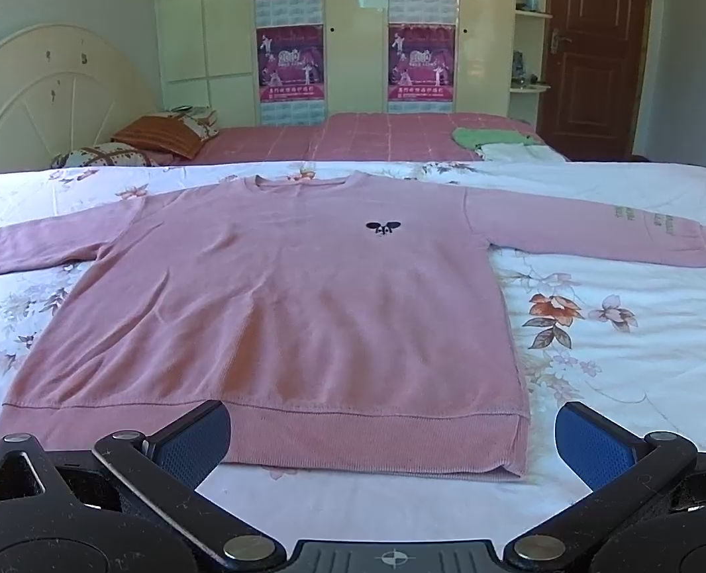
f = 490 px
Query: Could you estimate how far the pink checked bedspread seen at (369, 133) is from the camera (metres)? Round it. Number only.
Result: 1.9
Query: How far from the camera would you say the brown door seen at (594, 28) is (metres)? Round it. Number only.
Result: 2.6
Query: Next, the distance between the brown door seen at (594, 28) and the pink checked bedspread seen at (369, 133). I need it in metres. Round it. Number only.
Result: 2.0
Query: The green cloth seen at (491, 137) — depth (metres)? Round it. Number only.
Result: 1.8
Query: Say how far pixel (115, 343) is from the green cloth seen at (491, 137). I need it in metres. Round it. Number only.
Result: 1.7
Query: Please estimate how far pixel (7, 84) lies from pixel (350, 116). I need it in metres. Round it. Number only.
Result: 1.5
Query: Taking depth into account, what's the distance between pixel (180, 2) and pixel (328, 534) (metres)? Round it. Number only.
Result: 2.8
